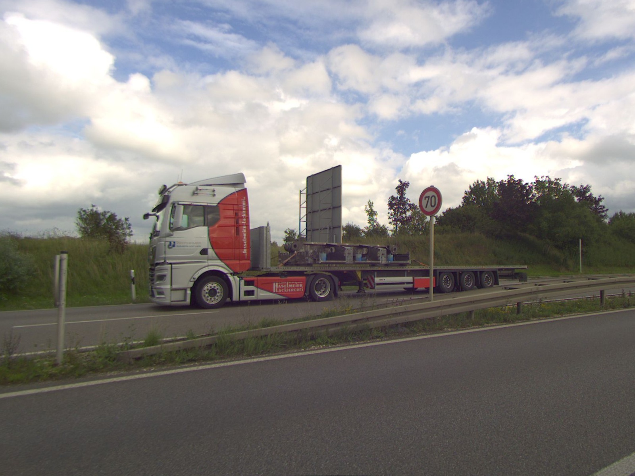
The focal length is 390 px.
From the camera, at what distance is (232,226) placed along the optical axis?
38.6 feet

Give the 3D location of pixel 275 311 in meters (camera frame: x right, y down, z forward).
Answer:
(-1.03, 1.75, 9.66)

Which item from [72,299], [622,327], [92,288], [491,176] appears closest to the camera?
[622,327]

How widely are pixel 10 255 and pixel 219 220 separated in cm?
891

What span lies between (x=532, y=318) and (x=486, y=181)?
4966cm

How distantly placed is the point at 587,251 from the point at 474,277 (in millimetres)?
38859

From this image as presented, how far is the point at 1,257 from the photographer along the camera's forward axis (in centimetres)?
1454

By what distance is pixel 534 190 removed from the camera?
1584 inches

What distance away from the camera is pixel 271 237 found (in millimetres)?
12857

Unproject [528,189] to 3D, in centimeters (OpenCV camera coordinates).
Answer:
(2224, -488, 4005)

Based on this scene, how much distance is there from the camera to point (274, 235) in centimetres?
1285

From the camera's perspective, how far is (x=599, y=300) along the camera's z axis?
10977mm

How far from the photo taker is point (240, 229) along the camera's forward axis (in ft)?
38.9

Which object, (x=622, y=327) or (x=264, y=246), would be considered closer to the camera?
(x=622, y=327)

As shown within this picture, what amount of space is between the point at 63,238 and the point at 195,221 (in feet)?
37.2

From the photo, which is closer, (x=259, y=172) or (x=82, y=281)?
(x=259, y=172)

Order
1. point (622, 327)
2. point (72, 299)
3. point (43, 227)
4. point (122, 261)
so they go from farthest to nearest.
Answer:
point (43, 227), point (122, 261), point (72, 299), point (622, 327)

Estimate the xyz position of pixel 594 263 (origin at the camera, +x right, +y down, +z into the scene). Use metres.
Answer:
(32.79, 2.90, 44.44)

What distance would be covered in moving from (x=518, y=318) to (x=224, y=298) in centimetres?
778

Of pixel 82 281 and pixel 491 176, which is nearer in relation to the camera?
pixel 82 281

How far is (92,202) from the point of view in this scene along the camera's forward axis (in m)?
24.2

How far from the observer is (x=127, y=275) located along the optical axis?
56.7 feet

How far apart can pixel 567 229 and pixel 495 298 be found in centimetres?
3811
